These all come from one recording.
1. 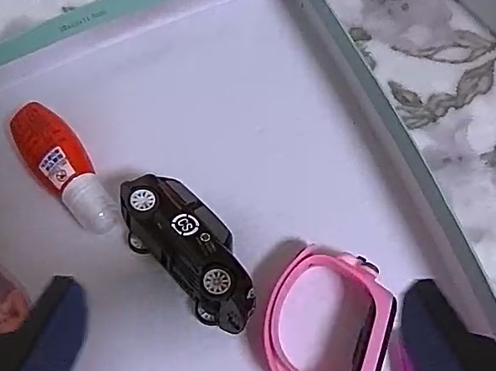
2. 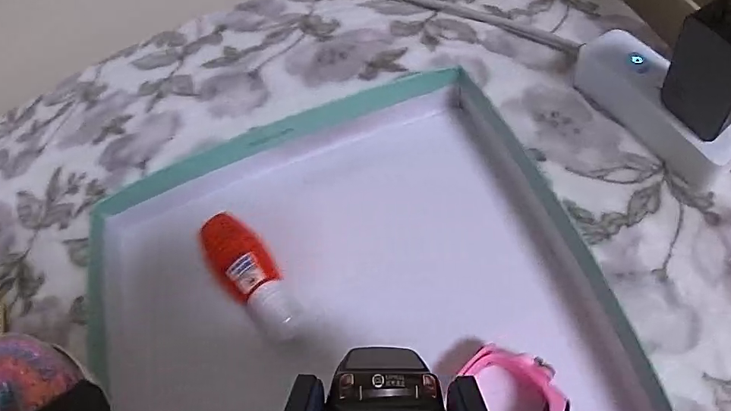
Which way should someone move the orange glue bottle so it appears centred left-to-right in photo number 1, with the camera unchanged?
Right

